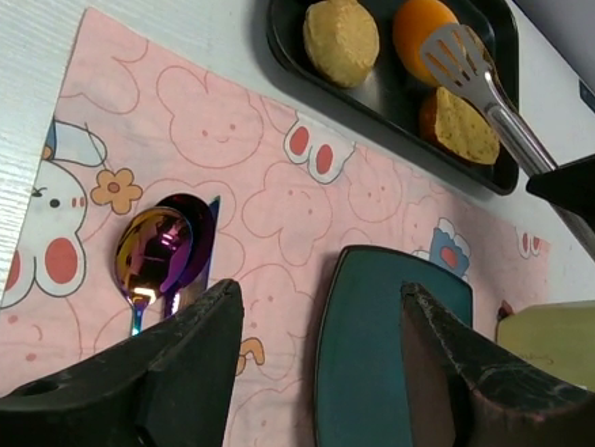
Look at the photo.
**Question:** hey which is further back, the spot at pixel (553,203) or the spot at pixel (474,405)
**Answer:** the spot at pixel (553,203)

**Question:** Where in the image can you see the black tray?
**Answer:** (279,31)

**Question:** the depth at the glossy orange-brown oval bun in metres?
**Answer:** about 0.458 m

